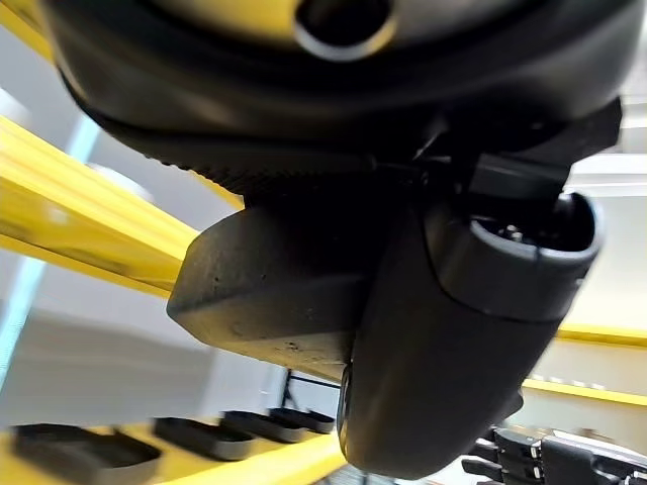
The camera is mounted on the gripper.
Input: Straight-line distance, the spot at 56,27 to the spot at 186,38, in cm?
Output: I get 1.8 cm.
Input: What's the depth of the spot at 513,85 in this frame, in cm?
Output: Approximately 4.5 cm.
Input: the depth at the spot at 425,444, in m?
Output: Around 0.090 m.
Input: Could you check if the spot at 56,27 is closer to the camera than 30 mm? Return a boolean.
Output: False
